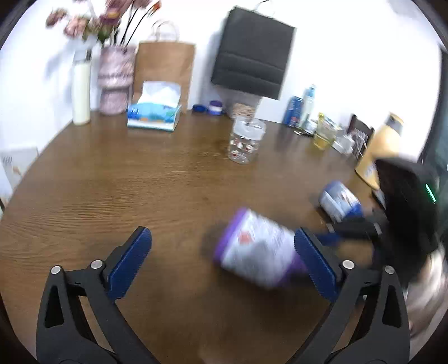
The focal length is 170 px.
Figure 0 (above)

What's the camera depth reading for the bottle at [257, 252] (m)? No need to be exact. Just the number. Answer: 0.14
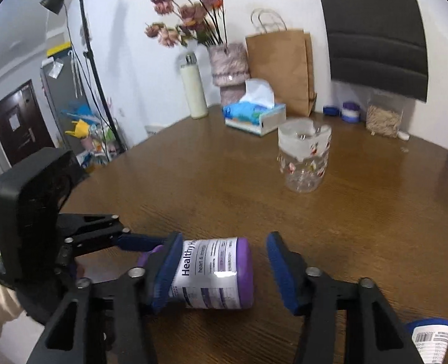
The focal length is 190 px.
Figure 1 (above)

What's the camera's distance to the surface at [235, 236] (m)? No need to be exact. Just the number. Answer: 0.22
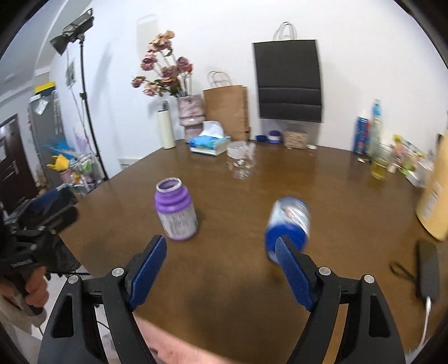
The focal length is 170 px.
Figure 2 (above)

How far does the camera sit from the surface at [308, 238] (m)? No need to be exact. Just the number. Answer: 0.26
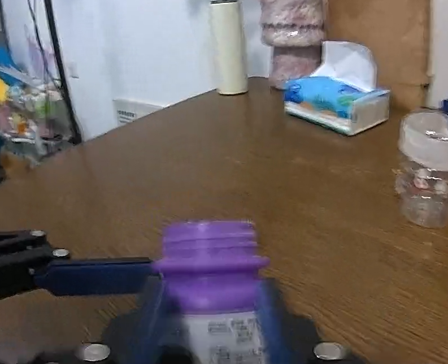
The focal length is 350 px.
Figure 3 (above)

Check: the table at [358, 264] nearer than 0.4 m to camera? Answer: Yes
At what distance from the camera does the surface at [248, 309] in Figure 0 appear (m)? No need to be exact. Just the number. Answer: 0.14
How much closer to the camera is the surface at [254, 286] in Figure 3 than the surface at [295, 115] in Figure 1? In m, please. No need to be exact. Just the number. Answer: 0.39
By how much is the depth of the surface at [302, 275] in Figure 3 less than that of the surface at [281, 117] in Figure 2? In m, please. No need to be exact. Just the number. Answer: 0.33
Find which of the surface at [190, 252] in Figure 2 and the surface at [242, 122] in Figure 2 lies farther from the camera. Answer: surface at [242, 122] in Figure 2
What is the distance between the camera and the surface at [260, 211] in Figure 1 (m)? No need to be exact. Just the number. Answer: 0.25
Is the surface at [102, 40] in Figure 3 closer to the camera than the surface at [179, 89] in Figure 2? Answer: No
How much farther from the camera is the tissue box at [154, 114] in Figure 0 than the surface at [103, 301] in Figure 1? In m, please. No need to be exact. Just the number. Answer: 0.33
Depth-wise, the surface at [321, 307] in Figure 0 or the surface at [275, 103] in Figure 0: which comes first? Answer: surface at [321, 307] in Figure 0
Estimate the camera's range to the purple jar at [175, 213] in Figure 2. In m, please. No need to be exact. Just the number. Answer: 0.25
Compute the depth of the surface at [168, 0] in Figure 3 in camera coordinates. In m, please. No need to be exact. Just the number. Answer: 0.93
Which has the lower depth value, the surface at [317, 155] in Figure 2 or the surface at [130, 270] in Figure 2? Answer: surface at [130, 270] in Figure 2
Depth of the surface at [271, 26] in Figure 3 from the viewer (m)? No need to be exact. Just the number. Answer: 0.62
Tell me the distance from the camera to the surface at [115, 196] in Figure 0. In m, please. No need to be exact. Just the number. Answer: 0.21
